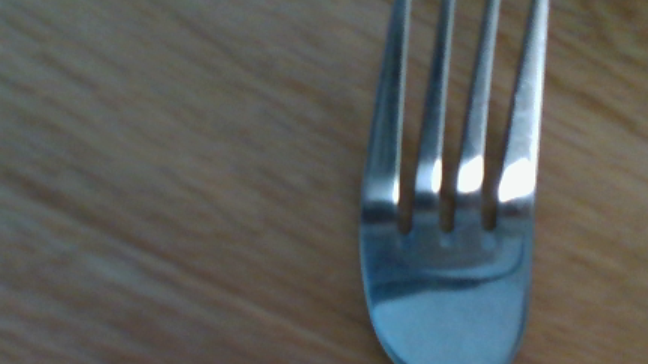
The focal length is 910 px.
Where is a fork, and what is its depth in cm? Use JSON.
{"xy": [448, 310], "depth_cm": 13.9}
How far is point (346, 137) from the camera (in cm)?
14.4
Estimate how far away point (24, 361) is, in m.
0.14
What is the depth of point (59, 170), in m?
0.14
